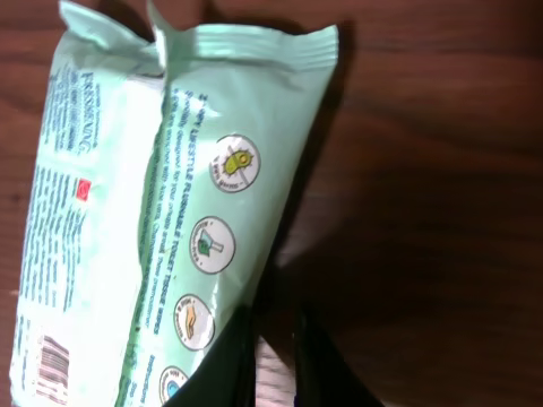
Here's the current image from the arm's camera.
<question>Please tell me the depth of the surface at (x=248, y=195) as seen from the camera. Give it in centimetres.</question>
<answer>around 8.1 centimetres</answer>
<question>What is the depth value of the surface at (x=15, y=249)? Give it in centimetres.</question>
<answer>around 13.4 centimetres</answer>
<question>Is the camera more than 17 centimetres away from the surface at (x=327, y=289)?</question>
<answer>no</answer>
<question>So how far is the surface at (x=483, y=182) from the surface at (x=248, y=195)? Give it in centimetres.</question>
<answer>around 5.3 centimetres</answer>
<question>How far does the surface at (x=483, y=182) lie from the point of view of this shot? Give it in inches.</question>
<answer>around 3.2 inches</answer>
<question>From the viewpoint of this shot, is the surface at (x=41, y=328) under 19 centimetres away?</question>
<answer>yes</answer>
